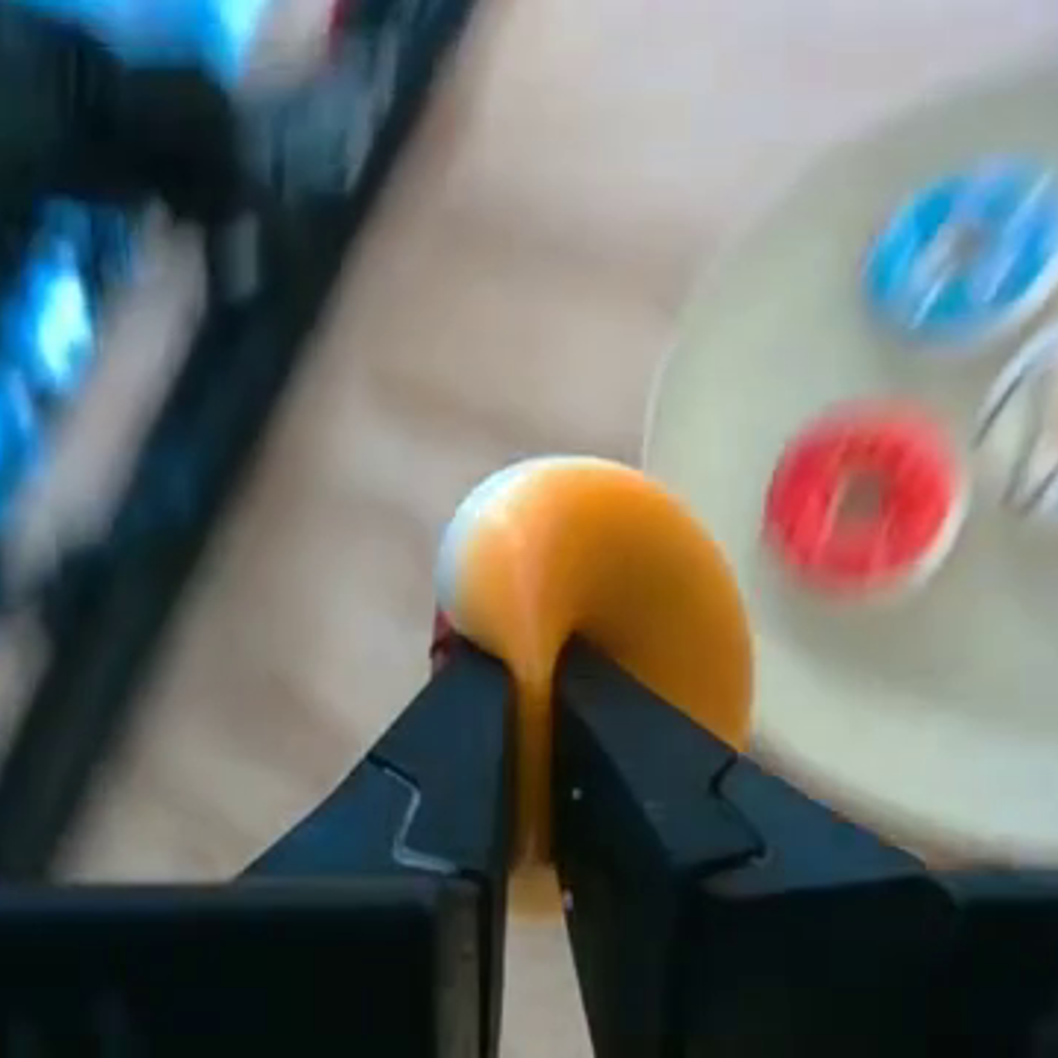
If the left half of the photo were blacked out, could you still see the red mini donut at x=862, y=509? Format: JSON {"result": "yes"}
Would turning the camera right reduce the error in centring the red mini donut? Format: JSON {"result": "yes"}
